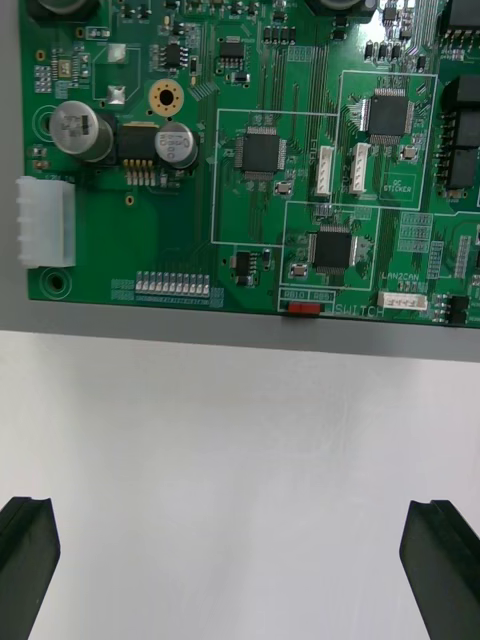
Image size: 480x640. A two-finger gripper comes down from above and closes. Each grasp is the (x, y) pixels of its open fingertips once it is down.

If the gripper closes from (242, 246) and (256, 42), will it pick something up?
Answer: No

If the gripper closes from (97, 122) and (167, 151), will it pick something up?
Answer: No

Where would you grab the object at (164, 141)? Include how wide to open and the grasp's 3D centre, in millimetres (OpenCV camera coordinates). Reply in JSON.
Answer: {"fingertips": [[43, 106], [222, 167]], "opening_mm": 52, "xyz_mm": [-28, -50, 107]}

